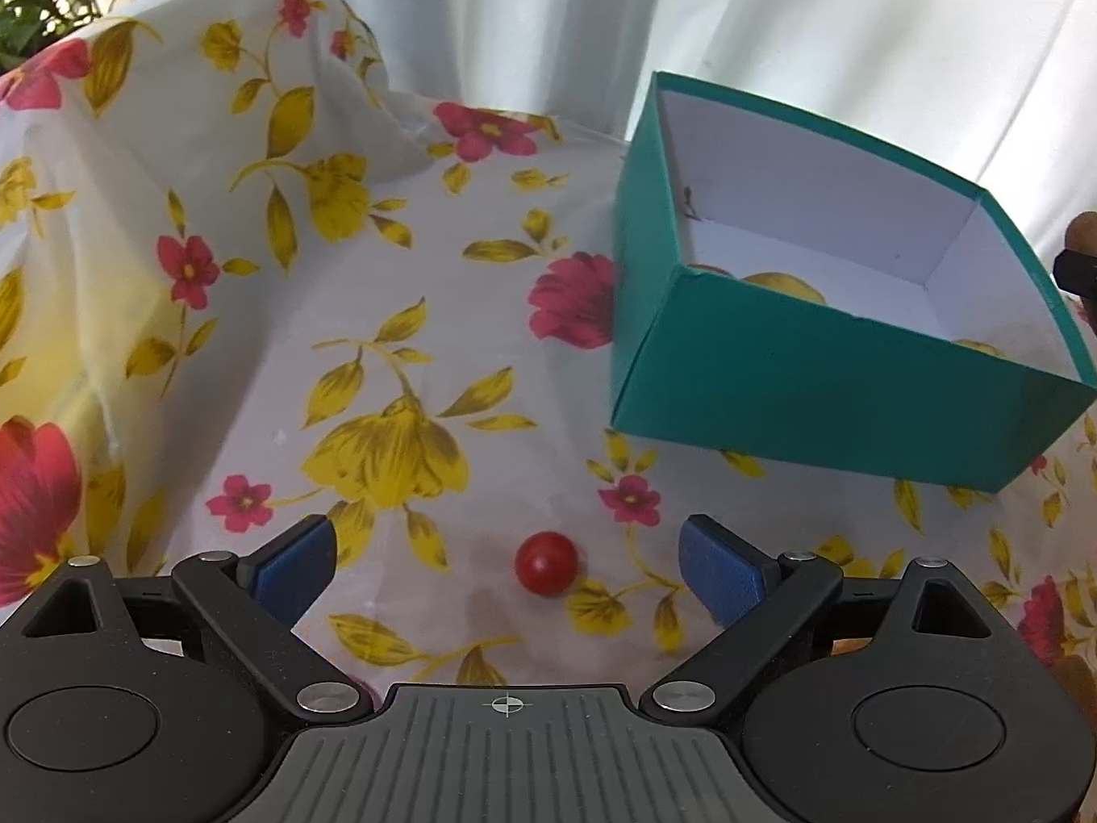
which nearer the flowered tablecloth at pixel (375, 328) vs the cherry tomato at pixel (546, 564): cherry tomato
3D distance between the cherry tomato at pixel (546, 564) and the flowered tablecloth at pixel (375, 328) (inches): 6.3
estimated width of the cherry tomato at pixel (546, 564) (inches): 1.0
